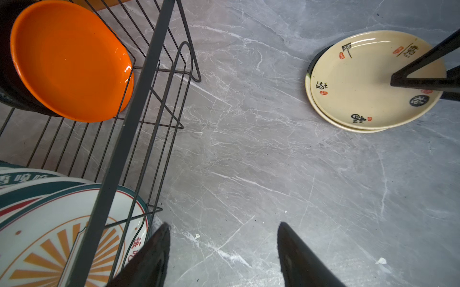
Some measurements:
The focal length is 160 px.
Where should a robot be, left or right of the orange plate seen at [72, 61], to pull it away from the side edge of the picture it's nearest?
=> right
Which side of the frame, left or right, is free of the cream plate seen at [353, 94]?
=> left
